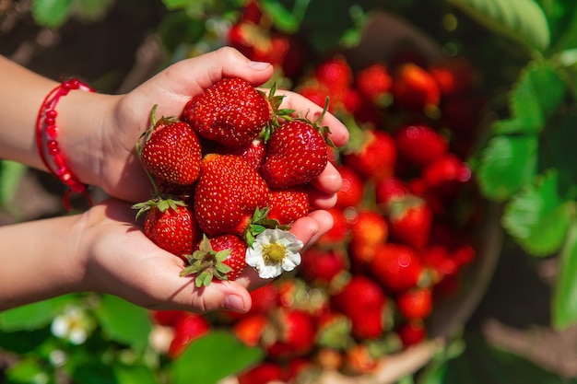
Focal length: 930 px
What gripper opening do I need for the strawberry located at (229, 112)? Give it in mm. Probably around 38 mm.
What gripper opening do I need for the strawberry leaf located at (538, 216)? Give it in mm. Probably around 48 mm.
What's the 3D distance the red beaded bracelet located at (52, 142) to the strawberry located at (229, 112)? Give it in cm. About 10.8 cm, straight-line.
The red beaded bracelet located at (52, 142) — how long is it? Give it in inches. It comes to about 2.3 in.
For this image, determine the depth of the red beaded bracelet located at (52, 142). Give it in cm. I'd estimate 44.4 cm.
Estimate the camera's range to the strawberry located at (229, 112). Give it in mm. Maybe 384 mm.
